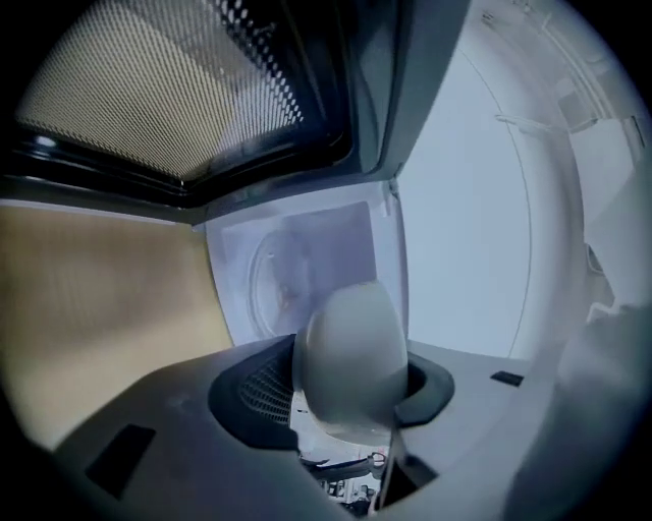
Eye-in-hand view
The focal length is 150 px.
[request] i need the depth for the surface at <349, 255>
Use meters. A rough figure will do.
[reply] It's 0.41 meters away.
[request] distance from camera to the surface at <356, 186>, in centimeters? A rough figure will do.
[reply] Maybe 13 centimeters.
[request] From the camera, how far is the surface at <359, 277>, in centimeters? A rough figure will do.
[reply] 41 centimeters, roughly.
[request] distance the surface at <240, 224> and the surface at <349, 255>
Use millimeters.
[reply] Straight line: 290 millimeters.
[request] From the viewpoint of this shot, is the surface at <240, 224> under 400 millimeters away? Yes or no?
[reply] yes
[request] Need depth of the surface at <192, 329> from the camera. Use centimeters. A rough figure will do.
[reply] Its depth is about 13 centimeters.
